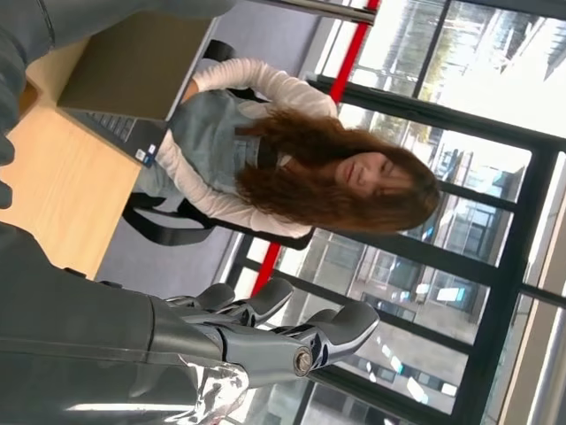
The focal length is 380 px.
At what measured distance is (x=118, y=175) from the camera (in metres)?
0.685

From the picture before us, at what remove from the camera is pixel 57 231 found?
0.588 metres

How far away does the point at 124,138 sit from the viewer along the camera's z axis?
655mm

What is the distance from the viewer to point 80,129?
573mm

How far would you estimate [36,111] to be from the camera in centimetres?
49.2

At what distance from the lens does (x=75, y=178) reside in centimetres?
59.3
